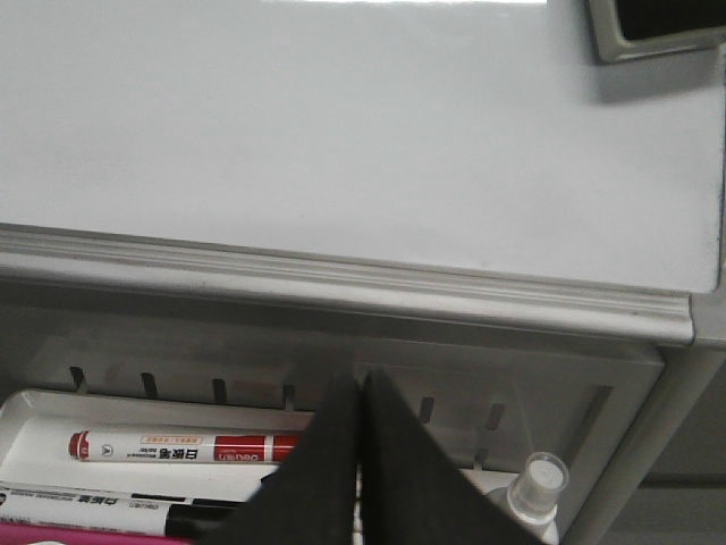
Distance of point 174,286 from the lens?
20.3 cm.
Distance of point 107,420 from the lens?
32.1 cm.
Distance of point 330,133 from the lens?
21.0 cm.
